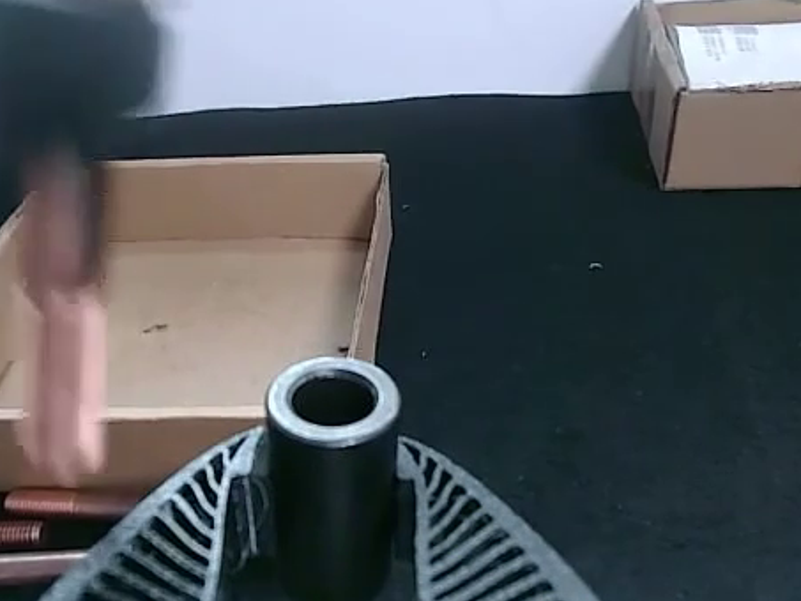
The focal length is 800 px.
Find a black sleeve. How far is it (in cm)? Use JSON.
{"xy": [331, 478], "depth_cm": 11.2}
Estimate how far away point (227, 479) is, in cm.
11.5
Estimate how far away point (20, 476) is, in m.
0.272
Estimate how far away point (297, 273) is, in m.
0.370
